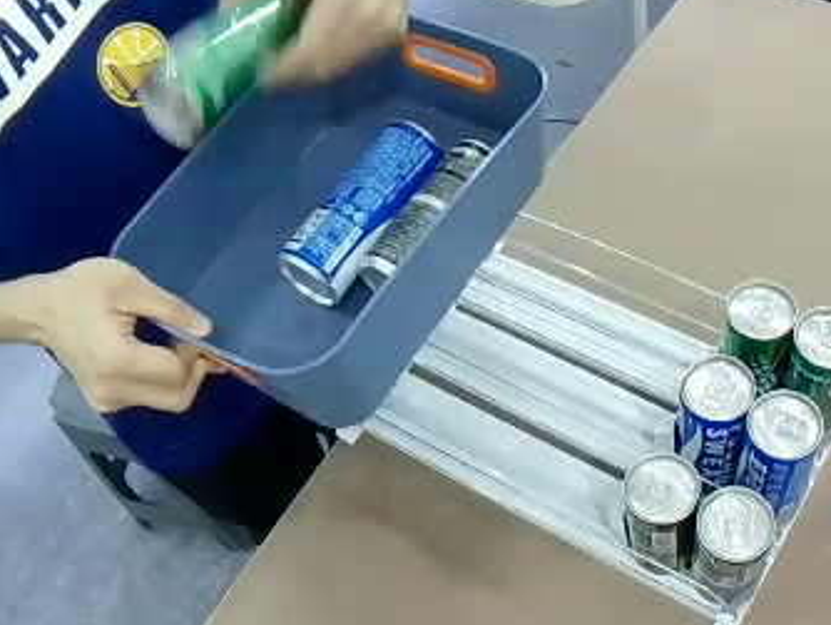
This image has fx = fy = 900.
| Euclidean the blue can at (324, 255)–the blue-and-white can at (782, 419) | 32.2 centimeters |
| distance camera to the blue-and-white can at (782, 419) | 57.8 centimeters |
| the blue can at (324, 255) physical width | 4.4 centimeters |
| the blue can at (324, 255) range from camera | 58.0 centimeters |
